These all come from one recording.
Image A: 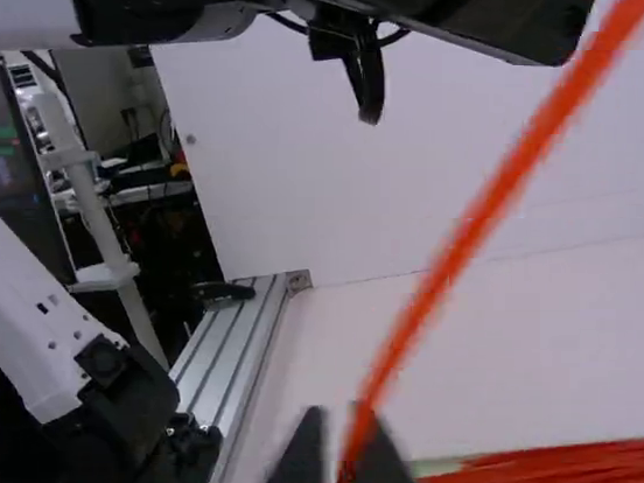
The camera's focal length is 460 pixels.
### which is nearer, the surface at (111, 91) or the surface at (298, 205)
The surface at (298, 205) is closer to the camera.

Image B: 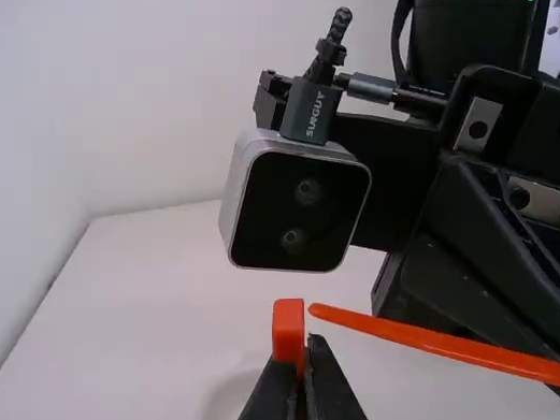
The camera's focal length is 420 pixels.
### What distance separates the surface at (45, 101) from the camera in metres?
0.840 m from the camera.

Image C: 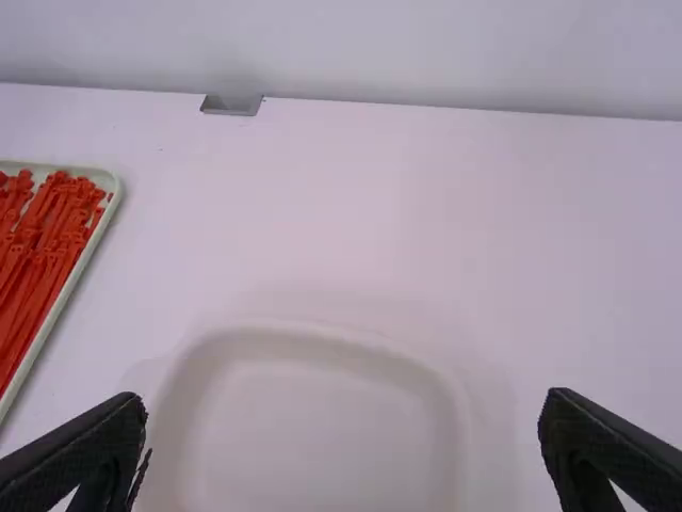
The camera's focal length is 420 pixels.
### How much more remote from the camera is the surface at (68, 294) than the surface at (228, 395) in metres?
That's about 0.044 m.

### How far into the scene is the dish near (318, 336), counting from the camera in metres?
Somewhere near 0.272 m.

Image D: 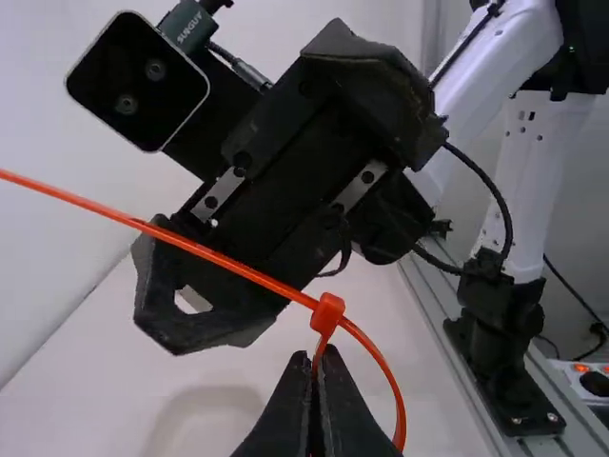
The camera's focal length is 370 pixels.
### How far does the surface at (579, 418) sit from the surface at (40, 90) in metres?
Looks like 0.998 m.

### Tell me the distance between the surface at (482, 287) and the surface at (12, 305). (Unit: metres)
Roughly 0.716 m.

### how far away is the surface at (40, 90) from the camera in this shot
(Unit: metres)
0.705 m.

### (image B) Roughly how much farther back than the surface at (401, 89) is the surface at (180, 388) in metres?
Just about 0.321 m.

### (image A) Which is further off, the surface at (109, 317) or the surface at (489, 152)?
The surface at (109, 317) is deeper.

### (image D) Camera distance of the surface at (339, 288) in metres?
Depth: 0.759 m.

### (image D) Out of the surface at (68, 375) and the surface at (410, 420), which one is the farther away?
I'd go with the surface at (68, 375).

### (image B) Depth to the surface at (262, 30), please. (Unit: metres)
0.829 m.

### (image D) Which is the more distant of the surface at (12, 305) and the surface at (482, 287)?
Probably the surface at (12, 305).

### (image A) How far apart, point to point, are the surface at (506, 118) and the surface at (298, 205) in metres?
About 0.347 m, straight-line.

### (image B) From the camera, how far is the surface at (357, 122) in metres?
Roughly 0.141 m from the viewpoint.

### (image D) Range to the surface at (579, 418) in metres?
I'd estimate 0.418 m.

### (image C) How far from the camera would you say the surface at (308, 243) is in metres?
Depth: 0.351 m.

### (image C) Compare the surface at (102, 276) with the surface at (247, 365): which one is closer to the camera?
The surface at (247, 365) is the nearer one.

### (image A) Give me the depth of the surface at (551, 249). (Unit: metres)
The camera is 0.744 m from the surface at (551, 249).

